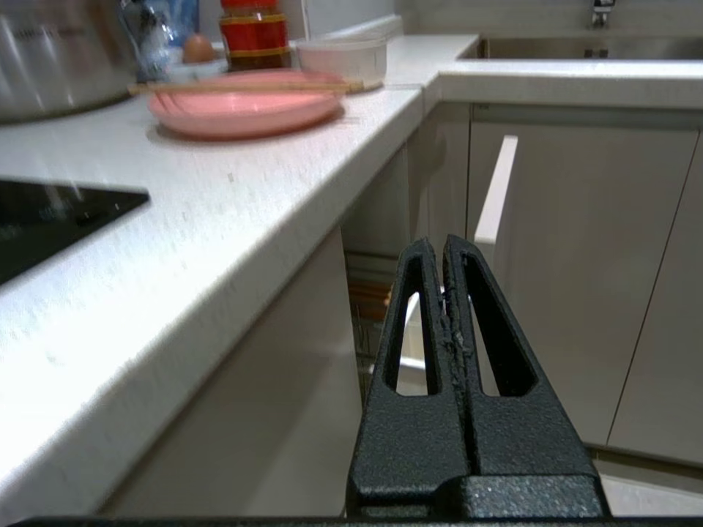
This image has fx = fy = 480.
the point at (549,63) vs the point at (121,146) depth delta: 0.234 metres
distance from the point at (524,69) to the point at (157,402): 0.644 metres
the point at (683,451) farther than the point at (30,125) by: 0.351 metres
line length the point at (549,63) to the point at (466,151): 0.175 metres
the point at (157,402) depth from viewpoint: 0.214 metres
